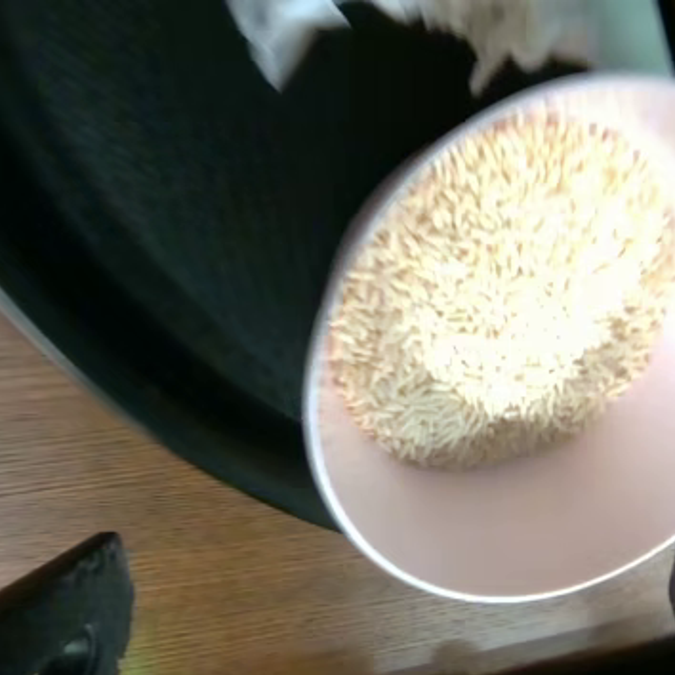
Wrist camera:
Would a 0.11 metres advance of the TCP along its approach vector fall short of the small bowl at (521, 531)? No
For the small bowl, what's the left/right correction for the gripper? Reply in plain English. Maybe 0.031 metres right.
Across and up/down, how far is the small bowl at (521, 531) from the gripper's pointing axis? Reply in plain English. It's 0.031 metres right and 0.043 metres down.
